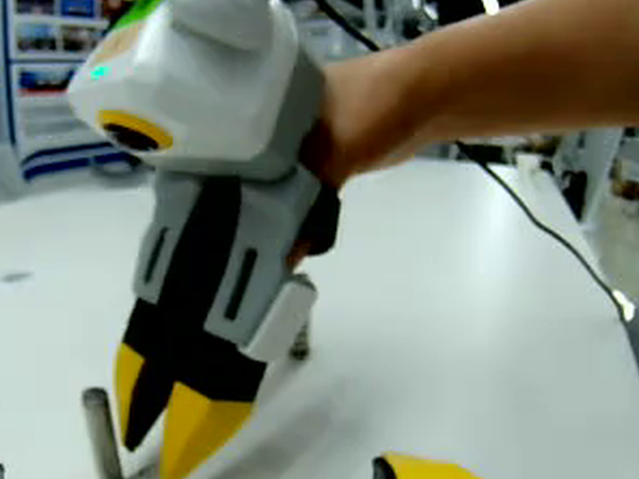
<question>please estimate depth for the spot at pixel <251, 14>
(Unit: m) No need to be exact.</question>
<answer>0.12 metres</answer>
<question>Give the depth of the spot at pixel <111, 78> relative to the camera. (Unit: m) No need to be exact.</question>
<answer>0.12 metres</answer>
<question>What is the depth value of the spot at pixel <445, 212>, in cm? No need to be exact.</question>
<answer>79 centimetres</answer>
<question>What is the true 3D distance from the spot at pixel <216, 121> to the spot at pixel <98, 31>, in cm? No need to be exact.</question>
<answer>263 centimetres</answer>
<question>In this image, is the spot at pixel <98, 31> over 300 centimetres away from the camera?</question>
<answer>no</answer>
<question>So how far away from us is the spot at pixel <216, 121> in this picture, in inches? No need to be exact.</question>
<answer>5 inches</answer>
